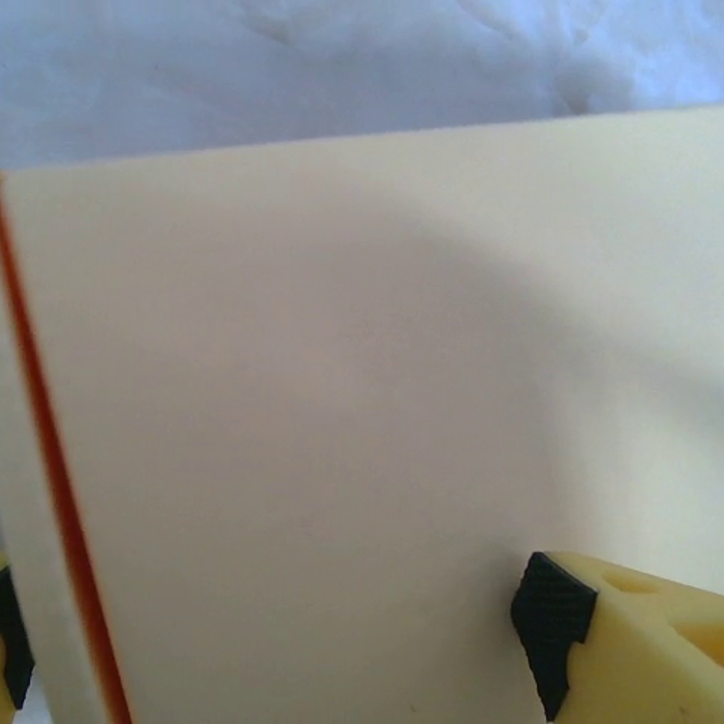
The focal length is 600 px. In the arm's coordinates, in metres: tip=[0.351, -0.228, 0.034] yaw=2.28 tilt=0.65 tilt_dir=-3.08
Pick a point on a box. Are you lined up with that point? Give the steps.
Box: pixel (382, 408)
Spot straight below the gripper: (284, 583)
Error right in the picture ≈ 0.014 m
Error up in the picture ≈ 0.027 m
Picture right, in the arm's axes = (cos(yaw), sin(yaw)) = (cos(2.28), sin(2.28)) = (-0.651, 0.759)
Picture up, in the arm's axes = (-sin(yaw), cos(yaw)) = (-0.759, -0.651)
Move = error right × picture right + error up × picture up = 0.014 × (-0.651, 0.759) + 0.027 × (-0.759, -0.651) = (-0.030, -0.007) m
New position = tip + move = (0.351, -0.228) + (-0.030, -0.007) = (0.321, -0.235) m
Length of the move = √((-0.030)² + (-0.007)²) = 0.031 m
Lined up (within 0.02 m)? 0.031 ≥ 0.02, so no
